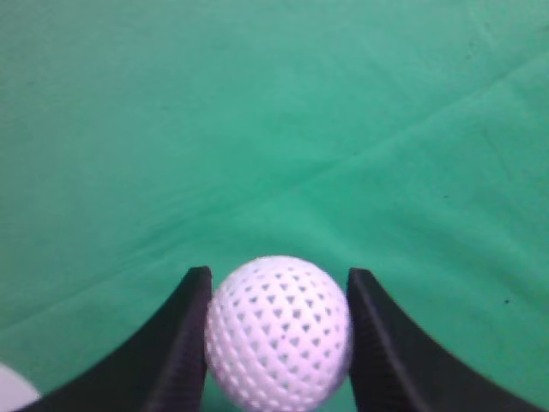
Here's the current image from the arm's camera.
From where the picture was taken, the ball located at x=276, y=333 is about 9.2 cm away.
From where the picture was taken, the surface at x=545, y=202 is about 20.7 cm away.
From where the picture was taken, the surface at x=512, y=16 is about 20.1 cm away.
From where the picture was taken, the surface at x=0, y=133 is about 21.5 cm away.
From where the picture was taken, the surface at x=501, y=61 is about 20.3 cm away.
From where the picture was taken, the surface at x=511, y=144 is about 20.5 cm away.
